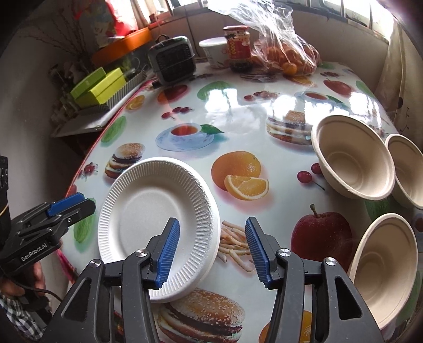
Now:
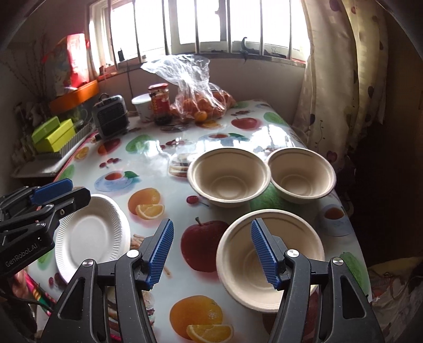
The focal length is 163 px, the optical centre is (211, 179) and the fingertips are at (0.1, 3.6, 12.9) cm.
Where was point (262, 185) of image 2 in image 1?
[388, 178]
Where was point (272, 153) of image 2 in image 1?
[388, 137]
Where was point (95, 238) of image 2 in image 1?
[158, 220]
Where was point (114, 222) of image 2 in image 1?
[194, 198]
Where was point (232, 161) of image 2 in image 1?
[351, 135]
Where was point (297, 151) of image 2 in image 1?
[405, 141]
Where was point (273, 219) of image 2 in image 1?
[395, 227]
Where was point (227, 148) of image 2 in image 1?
[347, 117]
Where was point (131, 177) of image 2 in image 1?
[212, 134]
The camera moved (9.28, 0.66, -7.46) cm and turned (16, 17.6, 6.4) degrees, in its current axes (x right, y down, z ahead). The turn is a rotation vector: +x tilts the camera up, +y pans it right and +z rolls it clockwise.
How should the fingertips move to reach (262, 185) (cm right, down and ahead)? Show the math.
Same point in image 1: (388, 178)
Lens distortion: too large to triangulate
Depth ~ 23.4 cm
Right of the camera ~ 7.6 cm
Down from the camera ~ 0.9 cm
Offset = (right, down, depth) - fingertips = (7.6, 0.9, 23.4) - (0.1, 3.6, 12.9) = (7.5, -2.7, 10.5) cm
Would the fingertips close on that exact spot? no
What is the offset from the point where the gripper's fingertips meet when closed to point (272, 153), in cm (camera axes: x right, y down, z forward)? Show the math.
Same point in image 1: (388, 137)
Lens distortion: too large to triangulate
Depth ~ 28.3 cm
Right of the camera ~ 11.4 cm
Down from the camera ~ -4.8 cm
Offset = (right, down, depth) - fingertips = (11.4, -4.8, 28.3) - (0.1, 3.6, 12.9) = (11.3, -8.4, 15.4) cm
Would the fingertips close on that exact spot? no
